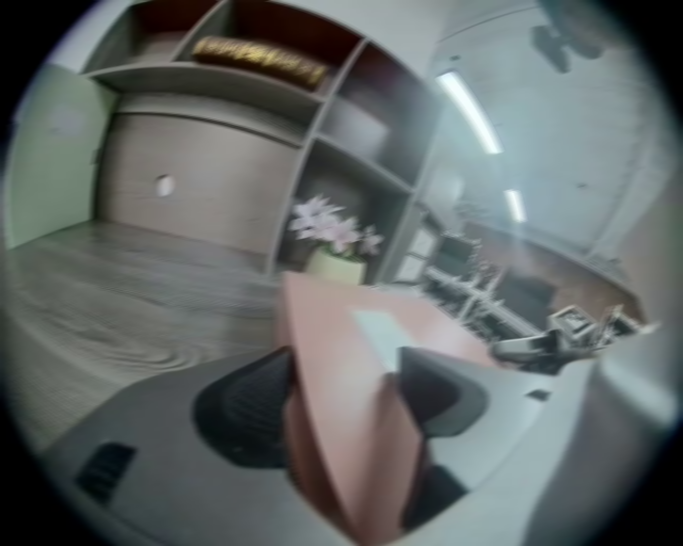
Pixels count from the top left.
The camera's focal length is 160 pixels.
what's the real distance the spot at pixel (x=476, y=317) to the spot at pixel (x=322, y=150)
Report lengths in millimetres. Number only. 2662
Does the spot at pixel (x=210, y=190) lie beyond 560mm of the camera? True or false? False.
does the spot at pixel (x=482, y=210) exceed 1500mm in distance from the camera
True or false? True.
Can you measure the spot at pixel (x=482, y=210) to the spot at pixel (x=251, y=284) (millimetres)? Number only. 5209
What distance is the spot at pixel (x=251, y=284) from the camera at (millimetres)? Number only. 246
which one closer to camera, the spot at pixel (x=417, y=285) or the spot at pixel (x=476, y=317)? spot at pixel (x=417, y=285)
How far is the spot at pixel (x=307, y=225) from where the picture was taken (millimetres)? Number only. 282
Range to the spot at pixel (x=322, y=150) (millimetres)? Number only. 270
